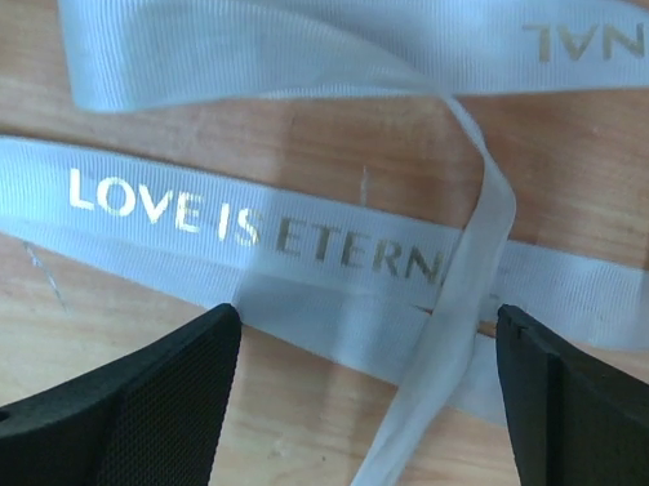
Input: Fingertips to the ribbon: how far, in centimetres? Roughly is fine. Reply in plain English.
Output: The ribbon is 1 centimetre away.
